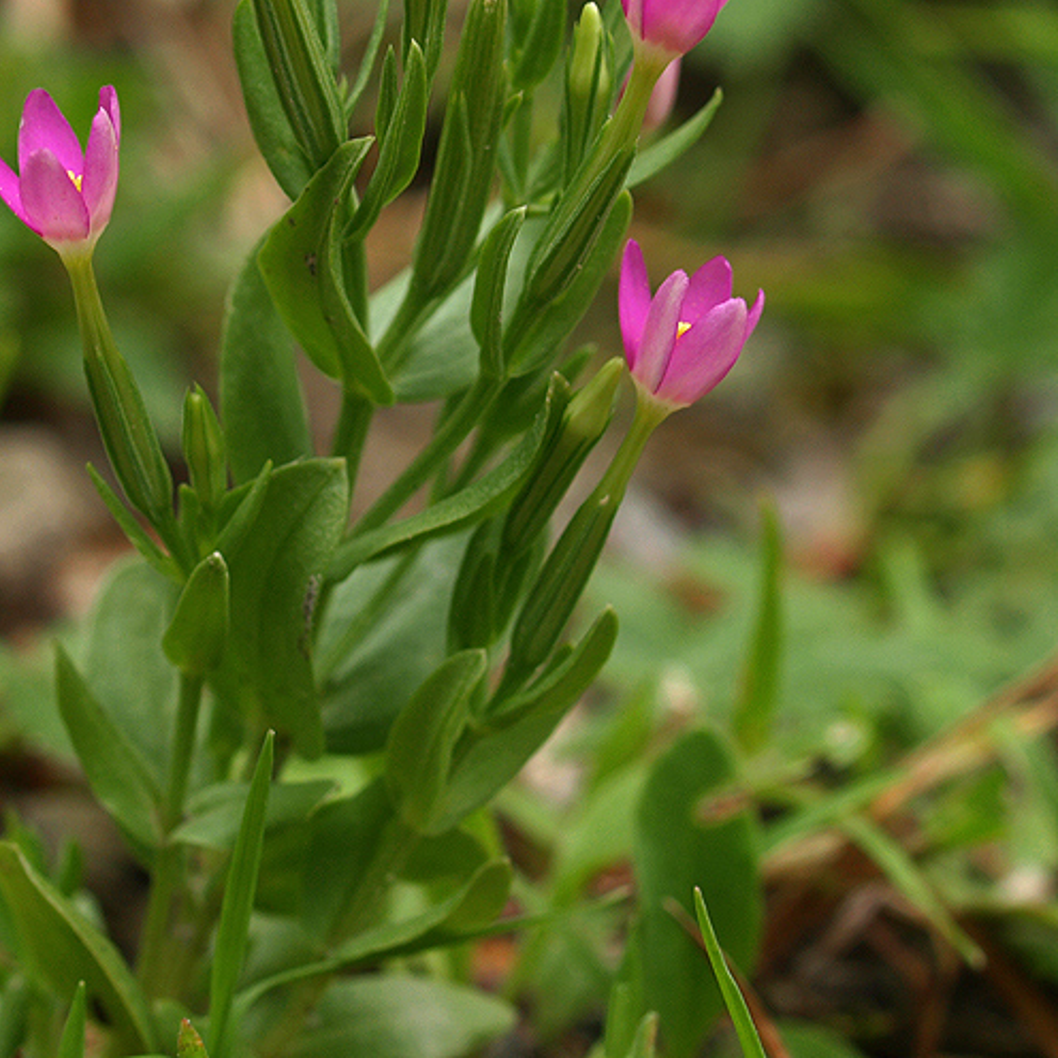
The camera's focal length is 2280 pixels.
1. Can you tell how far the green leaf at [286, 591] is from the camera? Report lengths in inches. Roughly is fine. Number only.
4
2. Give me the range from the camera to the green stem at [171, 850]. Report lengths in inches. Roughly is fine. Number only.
4
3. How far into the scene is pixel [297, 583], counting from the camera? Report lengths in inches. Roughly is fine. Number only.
4
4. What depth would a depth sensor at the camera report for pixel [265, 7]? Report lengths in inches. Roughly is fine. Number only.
4
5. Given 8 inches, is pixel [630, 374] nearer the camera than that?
Yes
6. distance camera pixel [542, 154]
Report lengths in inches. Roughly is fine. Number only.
4
